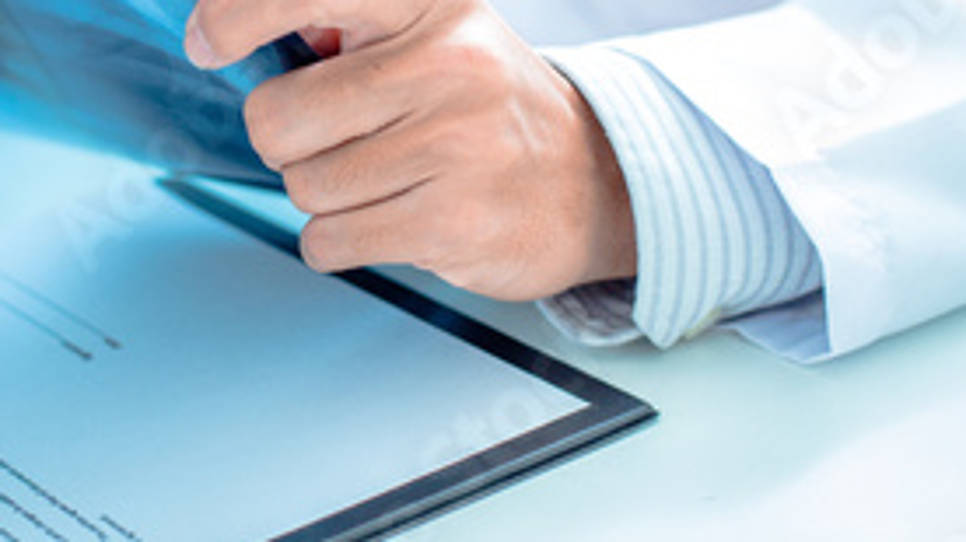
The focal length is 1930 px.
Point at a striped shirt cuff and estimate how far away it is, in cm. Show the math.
Position in the image: (680, 215)
Endpoints: (614, 50), (719, 319)
Size in pixels = √((719 - 614)² + (319 - 50)²) = 289 px
True size ≈ 8.7 cm
Distance = focal length · true size / size in pixels = 1930 · 8.7 / 289 = 58.1 cm
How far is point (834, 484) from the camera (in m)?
0.506
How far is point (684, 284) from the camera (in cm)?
56.5
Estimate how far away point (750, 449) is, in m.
0.523
